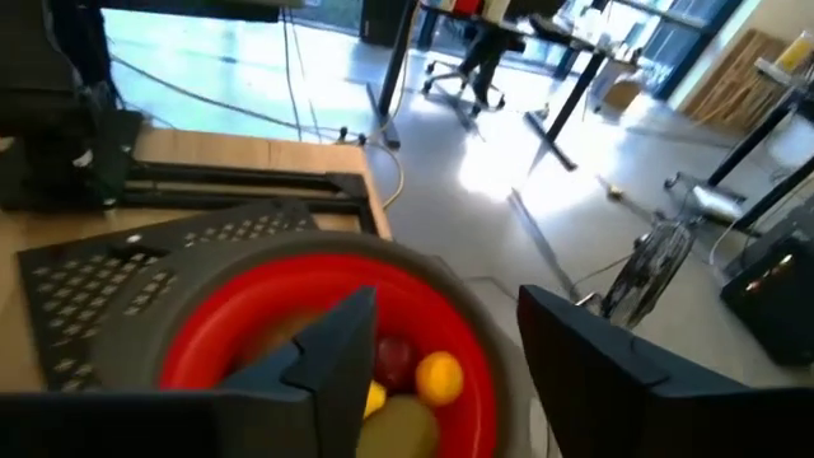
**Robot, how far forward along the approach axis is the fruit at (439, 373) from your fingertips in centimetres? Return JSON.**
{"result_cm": 11.1}

